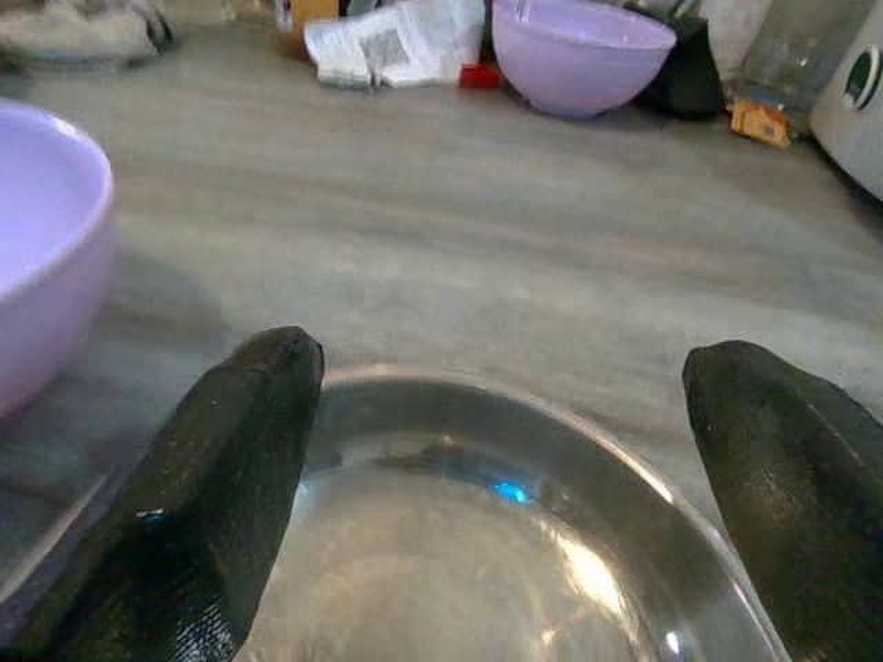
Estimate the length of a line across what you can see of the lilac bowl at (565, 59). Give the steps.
Actual size ≈ 12.1 cm
Opposite edges: (498, 59), (665, 59)
Size in the image = 665 - 498 = 167 px
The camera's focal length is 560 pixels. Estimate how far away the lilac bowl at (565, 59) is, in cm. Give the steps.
Distance from the camera = focal length · actual size / size in the image = 560 · 12.1 / 167 = 40.6 cm
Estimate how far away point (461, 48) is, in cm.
46.6
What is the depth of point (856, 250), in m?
0.348
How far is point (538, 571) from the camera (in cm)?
14.5
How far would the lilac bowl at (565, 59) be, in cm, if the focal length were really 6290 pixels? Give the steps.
Distance from the camera = focal length · actual size / size in the image = 6290 · 12.1 / 167 = 455.7 cm
